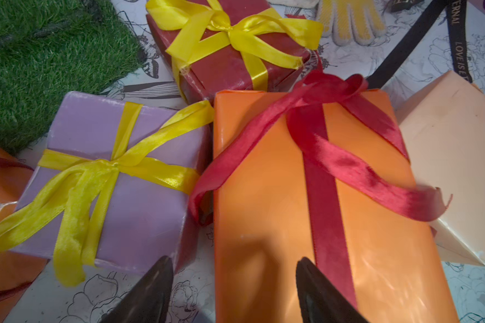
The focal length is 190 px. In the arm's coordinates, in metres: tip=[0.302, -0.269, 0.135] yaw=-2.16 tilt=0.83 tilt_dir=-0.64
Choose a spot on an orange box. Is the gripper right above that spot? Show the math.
Orange box: at (264, 239)
Where the gripper would land: (234, 263)
Offset right in the image ~ 0.017 m
Offset up in the image ~ 0.013 m
Image right, in the arm's axes = (cos(yaw), sin(yaw)) = (cos(-2.16), sin(-2.16)) = (-0.556, -0.831)
Image up, in the arm's axes = (-sin(yaw), cos(yaw)) = (0.831, -0.556)
Move = offset right * image right + offset up * image up = 0.017 * (-0.556, -0.831) + 0.013 * (0.831, -0.556) = (0.001, -0.021) m
New position = tip + move = (0.302, -0.269) + (0.001, -0.021) = (0.303, -0.290) m
Length of the move = sqrt(0.001**2 + (-0.021)**2) = 0.021 m
Lined up (within 0.02 m)? 0.021 >= 0.02, so no
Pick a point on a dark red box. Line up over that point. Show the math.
Dark red box: at (219, 72)
Where the gripper would land: (234, 263)
Offset right in the image ~ -0.014 m
Offset up in the image ~ 0.158 m
Image right, in the arm's axes = (cos(yaw), sin(yaw)) = (cos(-2.16), sin(-2.16)) = (-0.556, -0.831)
Image up, in the arm's axes = (-sin(yaw), cos(yaw)) = (0.831, -0.556)
Move = offset right * image right + offset up * image up = -0.014 * (-0.556, -0.831) + 0.158 * (0.831, -0.556) = (0.139, -0.076) m
New position = tip + move = (0.302, -0.269) + (0.139, -0.076) = (0.441, -0.345) m
Length of the move = sqrt(0.139**2 + (-0.076)**2) = 0.158 m
Lined up already (within 0.02 m)? 0.158 >= 0.02, so no
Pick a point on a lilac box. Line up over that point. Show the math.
Lilac box: at (149, 229)
Where the gripper would land: (234, 263)
Offset right in the image ~ -0.064 m
Offset up in the image ~ 0.019 m
Image right, in the arm's axes = (cos(yaw), sin(yaw)) = (cos(-2.16), sin(-2.16)) = (-0.556, -0.831)
Image up, in the arm's axes = (-sin(yaw), cos(yaw)) = (0.831, -0.556)
Move = offset right * image right + offset up * image up = -0.064 * (-0.556, -0.831) + 0.019 * (0.831, -0.556) = (0.051, 0.043) m
New position = tip + move = (0.302, -0.269) + (0.051, 0.043) = (0.353, -0.226) m
Length of the move = sqrt(0.051**2 + 0.043**2) = 0.067 m
Lined up already (within 0.02 m)? 0.067 >= 0.02, so no
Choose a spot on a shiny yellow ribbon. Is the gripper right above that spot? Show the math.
Shiny yellow ribbon: at (85, 181)
Where the gripper would land: (234, 263)
Offset right in the image ~ -0.110 m
Offset up in the image ~ 0.049 m
Image right, in the arm's axes = (cos(yaw), sin(yaw)) = (cos(-2.16), sin(-2.16)) = (-0.556, -0.831)
Image up, in the arm's axes = (-sin(yaw), cos(yaw)) = (0.831, -0.556)
Move = offset right * image right + offset up * image up = -0.110 * (-0.556, -0.831) + 0.049 * (0.831, -0.556) = (0.102, 0.064) m
New position = tip + move = (0.302, -0.269) + (0.102, 0.064) = (0.404, -0.205) m
Length of the move = sqrt(0.102**2 + 0.064**2) = 0.120 m
Lined up (within 0.02 m)? 0.120 >= 0.02, so no
